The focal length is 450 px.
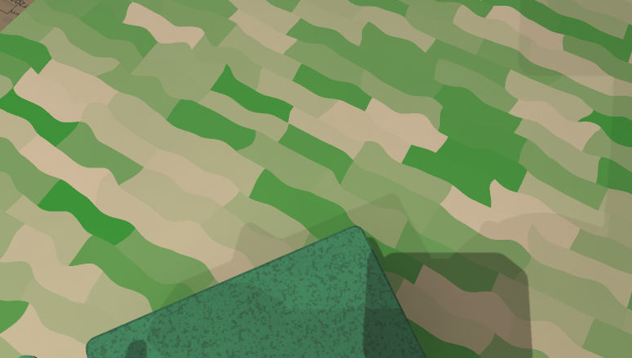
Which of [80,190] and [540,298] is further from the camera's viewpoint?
[80,190]

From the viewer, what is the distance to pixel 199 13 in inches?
10.29

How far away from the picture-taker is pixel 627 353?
0.19m

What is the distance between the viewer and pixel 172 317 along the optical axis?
15.5 centimetres

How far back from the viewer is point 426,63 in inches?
9.74

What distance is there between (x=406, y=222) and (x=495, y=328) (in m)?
0.06

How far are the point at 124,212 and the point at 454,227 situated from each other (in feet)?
0.51

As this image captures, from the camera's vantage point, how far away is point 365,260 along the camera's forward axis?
162mm

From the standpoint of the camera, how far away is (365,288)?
15.8 centimetres

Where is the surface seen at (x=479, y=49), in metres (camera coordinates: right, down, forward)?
(0.093, -0.073, 0.251)

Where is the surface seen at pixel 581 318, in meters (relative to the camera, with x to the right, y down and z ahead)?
(0.117, 0.061, 0.193)

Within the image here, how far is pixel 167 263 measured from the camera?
0.20 metres

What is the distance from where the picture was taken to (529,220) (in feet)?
0.69

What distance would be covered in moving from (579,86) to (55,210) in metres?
0.28

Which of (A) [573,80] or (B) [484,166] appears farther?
(A) [573,80]

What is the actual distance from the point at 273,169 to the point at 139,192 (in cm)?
6.5

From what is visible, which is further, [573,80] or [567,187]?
[573,80]

